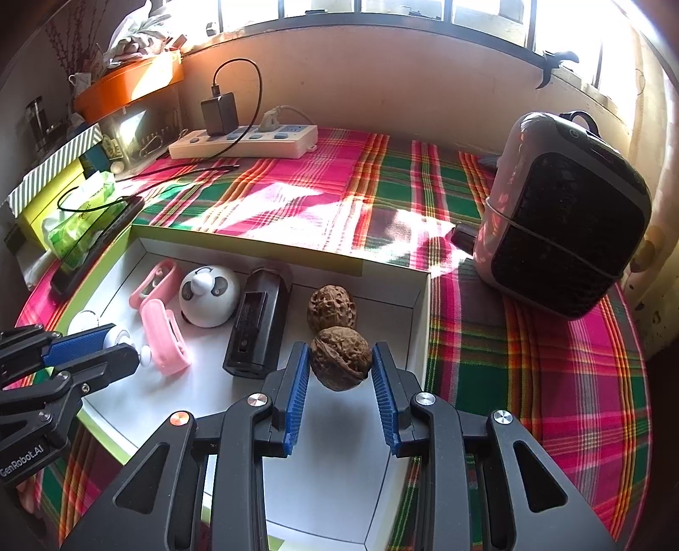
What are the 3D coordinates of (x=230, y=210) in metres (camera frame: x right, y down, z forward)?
(-0.104, -0.071, 0.231)

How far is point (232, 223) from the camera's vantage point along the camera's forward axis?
21.8 cm

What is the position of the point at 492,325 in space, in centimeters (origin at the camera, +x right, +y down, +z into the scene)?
(10.5, 2.8, 15.4)

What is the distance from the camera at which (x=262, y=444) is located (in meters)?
0.065

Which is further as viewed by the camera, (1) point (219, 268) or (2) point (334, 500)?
(1) point (219, 268)

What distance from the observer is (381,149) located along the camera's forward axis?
1.077 ft

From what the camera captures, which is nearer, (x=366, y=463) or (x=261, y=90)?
(x=366, y=463)

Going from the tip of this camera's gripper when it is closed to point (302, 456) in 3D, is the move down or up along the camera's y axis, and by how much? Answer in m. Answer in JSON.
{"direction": "down", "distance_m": 0.048}

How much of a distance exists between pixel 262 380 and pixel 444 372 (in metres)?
0.103

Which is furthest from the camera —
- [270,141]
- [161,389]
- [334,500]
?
[270,141]

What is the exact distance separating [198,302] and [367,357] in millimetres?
106

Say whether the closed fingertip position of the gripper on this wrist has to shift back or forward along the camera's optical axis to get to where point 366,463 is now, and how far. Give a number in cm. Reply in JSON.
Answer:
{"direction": "back", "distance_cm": 2.4}

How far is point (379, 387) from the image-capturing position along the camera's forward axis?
0.098 meters

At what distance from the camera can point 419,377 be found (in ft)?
0.336

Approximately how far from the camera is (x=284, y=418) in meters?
0.072

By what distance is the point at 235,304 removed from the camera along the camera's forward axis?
15.4 centimetres

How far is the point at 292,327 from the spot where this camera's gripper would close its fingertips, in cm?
3.8

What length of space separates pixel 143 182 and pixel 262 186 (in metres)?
0.237

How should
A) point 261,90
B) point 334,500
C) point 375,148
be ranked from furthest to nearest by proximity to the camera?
point 261,90 → point 375,148 → point 334,500

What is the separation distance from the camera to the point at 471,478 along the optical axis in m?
0.097

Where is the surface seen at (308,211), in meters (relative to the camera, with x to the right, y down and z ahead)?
(-0.026, -0.065, 0.227)

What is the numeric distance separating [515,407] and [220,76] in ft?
2.105

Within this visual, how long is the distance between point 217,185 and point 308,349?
0.804ft

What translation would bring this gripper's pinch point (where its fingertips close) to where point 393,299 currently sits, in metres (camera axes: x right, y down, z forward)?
(0.033, -0.027, 0.029)

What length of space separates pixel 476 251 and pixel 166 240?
23.6 centimetres

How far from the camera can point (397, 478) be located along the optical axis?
82 mm
